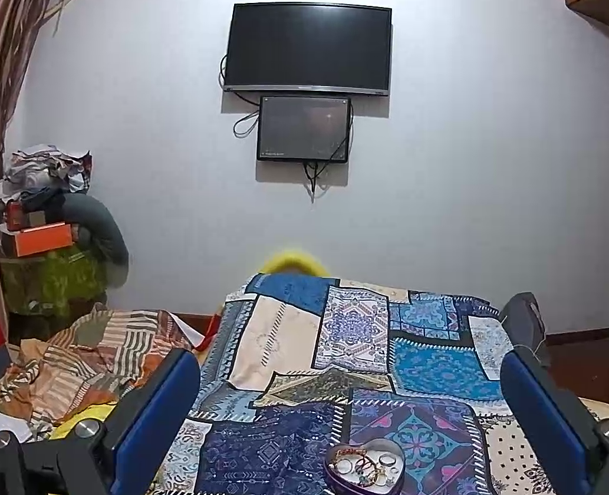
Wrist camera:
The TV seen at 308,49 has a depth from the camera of 1.41 m.
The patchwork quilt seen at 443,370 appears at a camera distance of 0.74 m.
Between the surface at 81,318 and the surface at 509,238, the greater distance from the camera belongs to the surface at 509,238.
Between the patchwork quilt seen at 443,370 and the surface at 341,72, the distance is 1.25 m.
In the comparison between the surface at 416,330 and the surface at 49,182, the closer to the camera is the surface at 416,330.
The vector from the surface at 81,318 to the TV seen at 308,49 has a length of 1.41 m.
